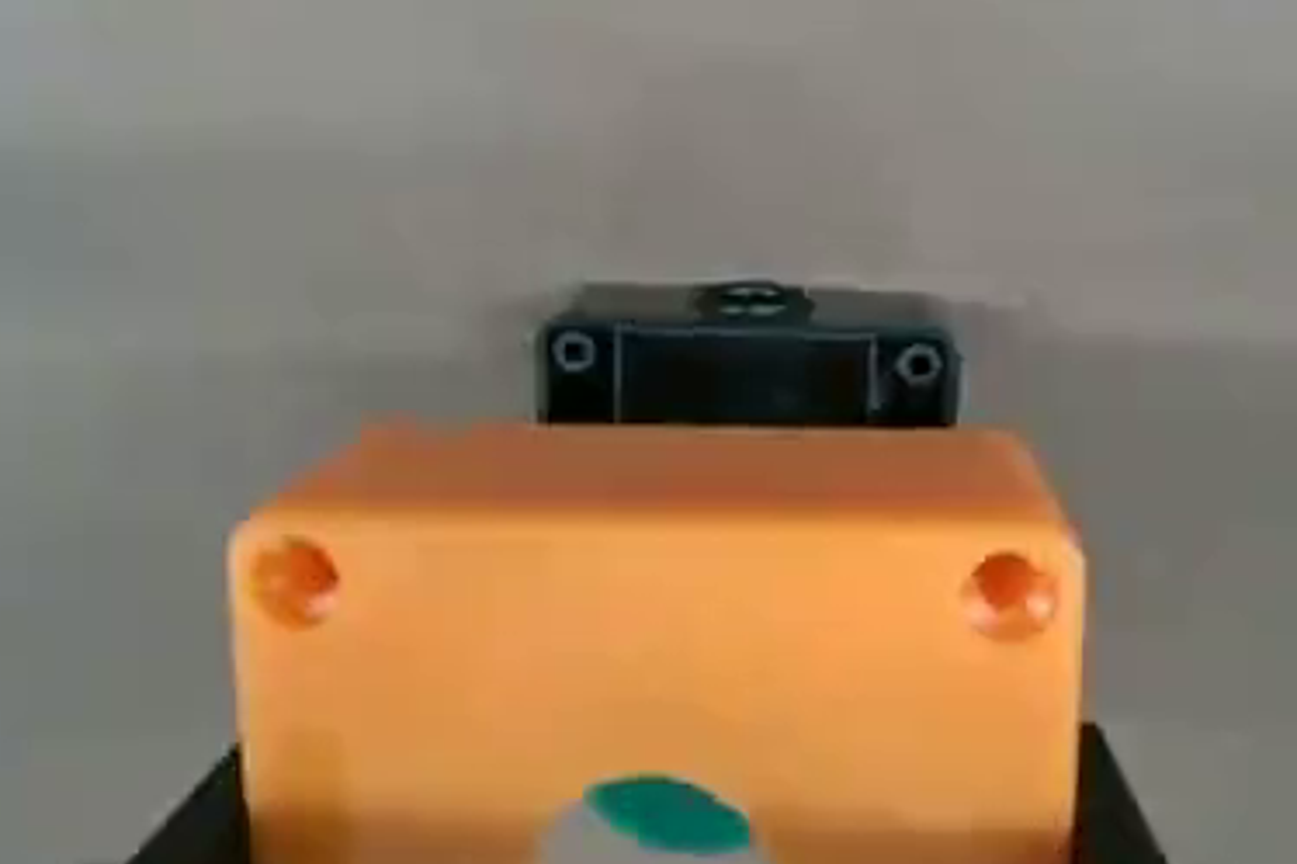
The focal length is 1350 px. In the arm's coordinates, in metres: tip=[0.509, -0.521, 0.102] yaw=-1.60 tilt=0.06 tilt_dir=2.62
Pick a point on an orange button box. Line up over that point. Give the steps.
Orange button box: pixel (653, 772)
Where the gripper would land: (683, 754)
Gap right in the image ≈ 0.001 m
Gap up in the image ≈ 0.016 m
Image right, in the arm's axes = (cos(yaw), sin(yaw)) = (cos(-1.60), sin(-1.60)) = (-0.029, -1.000)
Image up, in the arm's axes = (-sin(yaw), cos(yaw)) = (1.000, -0.029)
Move = gap right · image right + gap up · image up = 0.001 · (-0.029, -1.000) + 0.016 · (1.000, -0.029) = (0.016, -0.001) m
Target = tip + move = (0.509, -0.521) + (0.016, -0.001) = (0.525, -0.522) m
Distance to move = √(0.016² + (-0.001)²) = 0.016 m
Lined up to begin with (within 0.02 m)? 0.016 < 0.02, so yes
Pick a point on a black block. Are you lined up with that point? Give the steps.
Black block: pixel (747, 359)
Where the gripper would land: (683, 754)
Gap right in the image ≈ 0.004 m
Gap up in the image ≈ 0.031 m
Image right, in the arm's axes = (cos(yaw), sin(yaw)) = (cos(-1.60), sin(-1.60)) = (-0.029, -1.000)
Image up, in the arm's axes = (-sin(yaw), cos(yaw)) = (1.000, -0.029)
Move = gap right · image right + gap up · image up = 0.004 · (-0.029, -1.000) + 0.031 · (1.000, -0.029) = (0.031, -0.005) m
Target = tip + move = (0.509, -0.521) + (0.031, -0.005) = (0.540, -0.526) m
Distance to move = √(0.031² + (-0.005)²) = 0.031 m
Lined up (within 0.02 m)? 0.031 ≥ 0.02, so no
